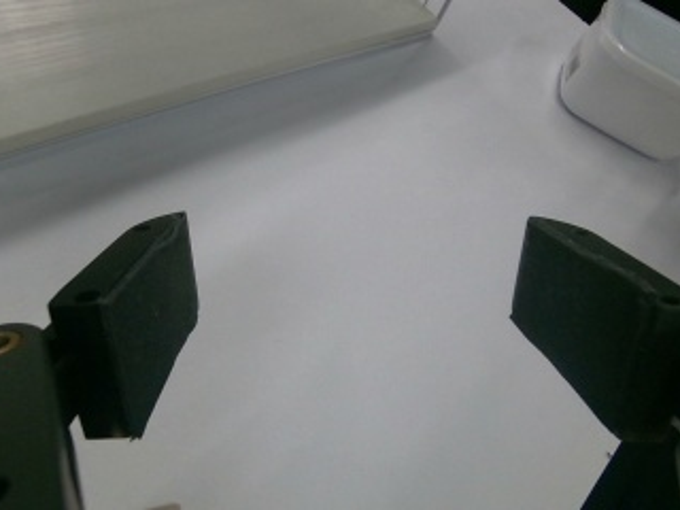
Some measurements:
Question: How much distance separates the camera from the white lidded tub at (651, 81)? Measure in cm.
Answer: Estimated at 35.7 centimetres.

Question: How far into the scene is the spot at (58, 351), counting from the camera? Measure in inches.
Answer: It's about 2.9 inches away.

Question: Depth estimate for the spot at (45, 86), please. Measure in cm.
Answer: It's 22.8 centimetres away.

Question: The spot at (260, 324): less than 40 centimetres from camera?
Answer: yes

